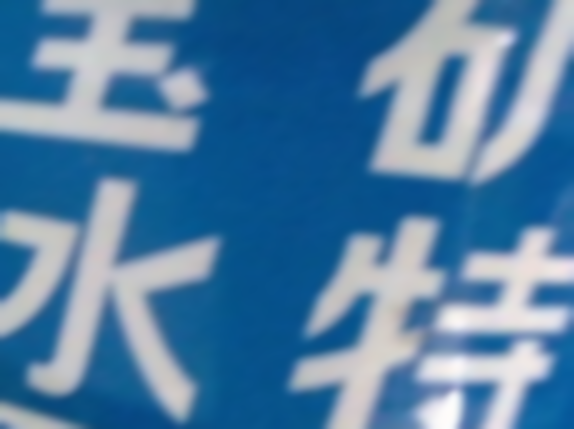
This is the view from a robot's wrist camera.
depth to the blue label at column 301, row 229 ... 48mm
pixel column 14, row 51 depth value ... 48mm
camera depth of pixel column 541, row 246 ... 53mm
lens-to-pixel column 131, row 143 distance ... 47mm
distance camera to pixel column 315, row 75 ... 47mm
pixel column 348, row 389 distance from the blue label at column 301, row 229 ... 11mm
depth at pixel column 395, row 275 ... 50mm
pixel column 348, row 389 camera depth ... 50mm
